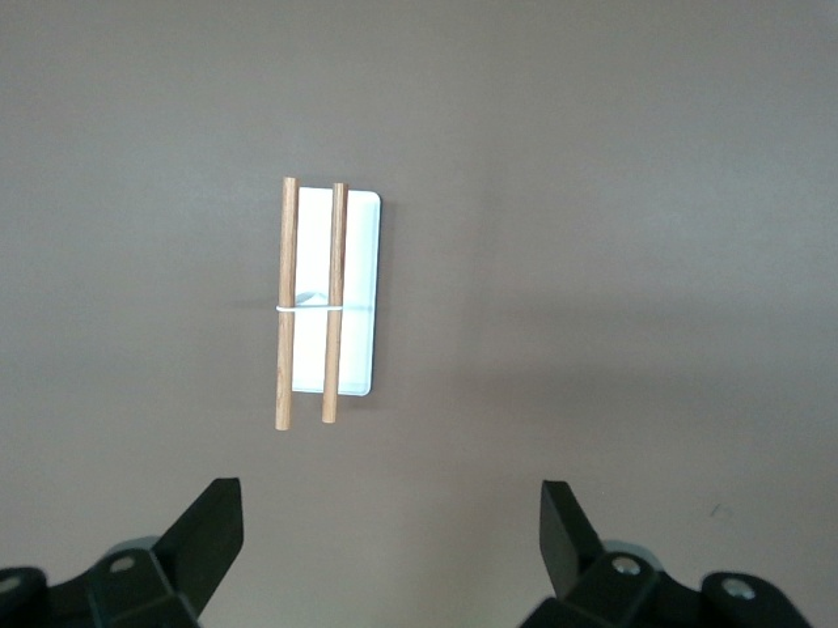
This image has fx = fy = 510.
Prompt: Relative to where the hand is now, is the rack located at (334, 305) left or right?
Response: left

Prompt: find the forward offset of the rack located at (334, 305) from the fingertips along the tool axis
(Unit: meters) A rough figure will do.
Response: approx. 0.35 m

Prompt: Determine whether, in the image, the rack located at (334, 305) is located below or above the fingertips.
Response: above

